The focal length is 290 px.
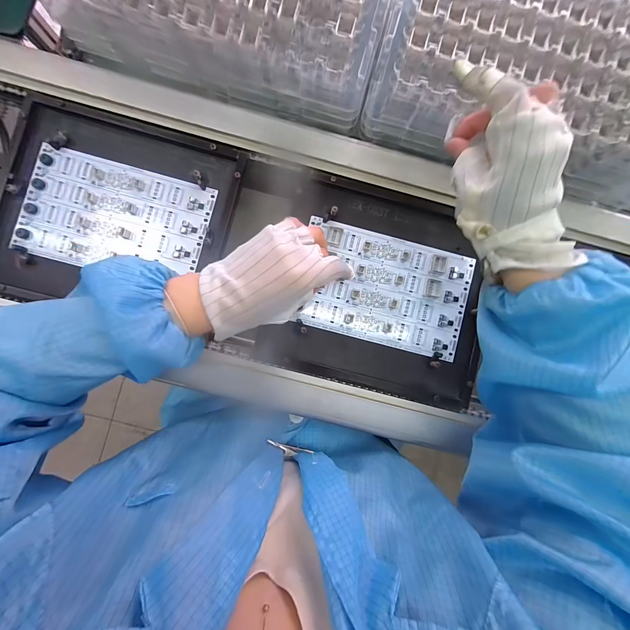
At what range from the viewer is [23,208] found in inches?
13.15

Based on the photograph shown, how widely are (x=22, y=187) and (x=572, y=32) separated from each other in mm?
626

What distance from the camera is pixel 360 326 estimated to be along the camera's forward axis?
34.6 cm

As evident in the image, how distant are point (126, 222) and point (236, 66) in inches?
8.38

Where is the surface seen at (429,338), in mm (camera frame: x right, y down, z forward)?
(139, 29, 348)

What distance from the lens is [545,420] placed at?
246 millimetres

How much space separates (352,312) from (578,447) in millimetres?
231

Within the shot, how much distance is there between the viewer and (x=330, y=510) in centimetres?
22.3

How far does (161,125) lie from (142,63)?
62 mm

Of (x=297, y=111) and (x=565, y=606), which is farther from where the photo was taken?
(x=297, y=111)

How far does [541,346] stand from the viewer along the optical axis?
0.236 metres

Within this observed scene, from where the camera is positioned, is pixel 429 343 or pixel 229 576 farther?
pixel 429 343

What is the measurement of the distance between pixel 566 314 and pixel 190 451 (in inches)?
13.32

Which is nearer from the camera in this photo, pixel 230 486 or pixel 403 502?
pixel 230 486

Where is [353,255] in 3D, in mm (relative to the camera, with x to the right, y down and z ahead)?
(47, -72, 350)

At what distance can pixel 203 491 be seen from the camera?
0.728 ft

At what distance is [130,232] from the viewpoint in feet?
1.108

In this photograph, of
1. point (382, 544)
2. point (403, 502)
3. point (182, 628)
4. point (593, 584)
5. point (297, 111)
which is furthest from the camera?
point (297, 111)

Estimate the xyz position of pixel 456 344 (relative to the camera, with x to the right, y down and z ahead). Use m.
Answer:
(0.173, 0.036, 0.348)

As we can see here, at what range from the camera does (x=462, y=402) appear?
340 mm

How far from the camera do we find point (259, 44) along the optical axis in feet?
0.957

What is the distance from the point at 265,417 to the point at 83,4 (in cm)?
48.6

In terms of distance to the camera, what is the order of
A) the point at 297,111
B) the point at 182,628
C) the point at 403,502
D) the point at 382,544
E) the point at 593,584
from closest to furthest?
1. the point at 182,628
2. the point at 593,584
3. the point at 382,544
4. the point at 403,502
5. the point at 297,111
